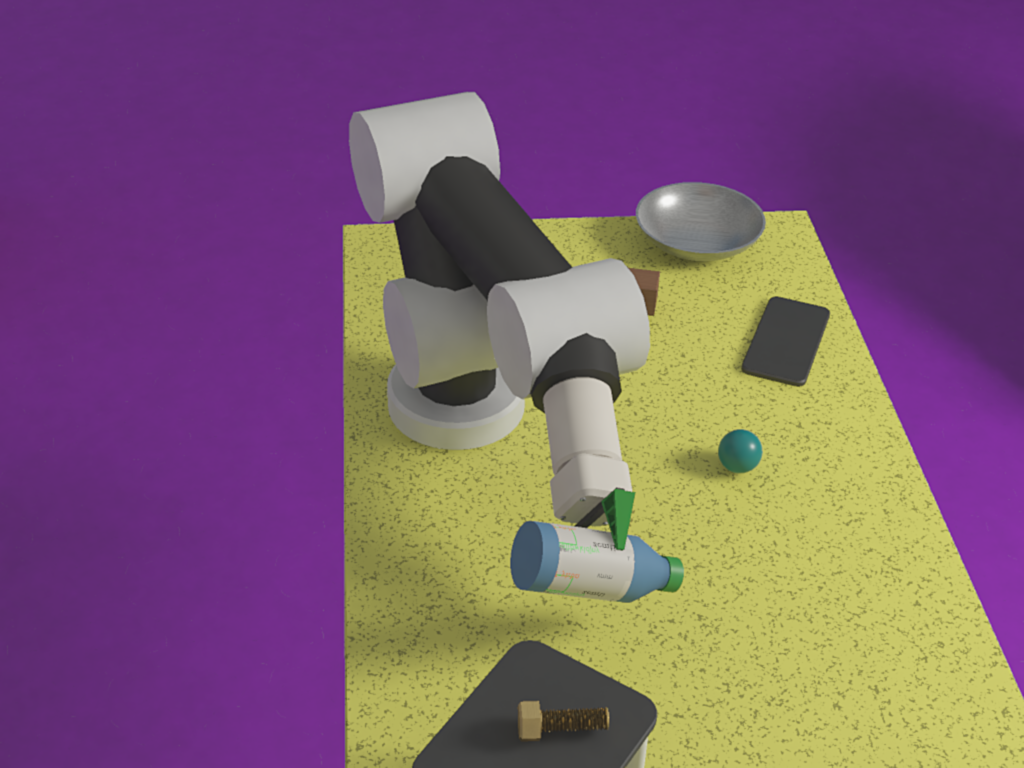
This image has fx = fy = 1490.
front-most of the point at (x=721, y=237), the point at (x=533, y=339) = point at (x=533, y=339)
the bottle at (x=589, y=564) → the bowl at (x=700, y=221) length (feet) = 2
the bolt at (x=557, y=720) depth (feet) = 3
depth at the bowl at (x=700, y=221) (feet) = 6
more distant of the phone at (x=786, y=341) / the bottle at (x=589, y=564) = phone
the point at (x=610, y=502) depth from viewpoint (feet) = 4
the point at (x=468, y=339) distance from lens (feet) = 5
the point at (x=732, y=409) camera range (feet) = 5
